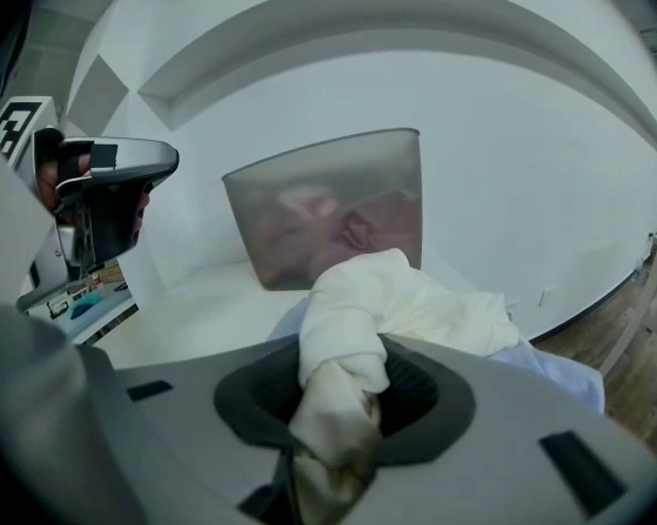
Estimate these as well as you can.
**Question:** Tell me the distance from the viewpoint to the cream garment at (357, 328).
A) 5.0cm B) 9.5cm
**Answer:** B)

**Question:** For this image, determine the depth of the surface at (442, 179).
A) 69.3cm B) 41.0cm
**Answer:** B)

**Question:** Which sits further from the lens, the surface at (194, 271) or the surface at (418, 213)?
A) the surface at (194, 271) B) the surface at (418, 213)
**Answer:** A)

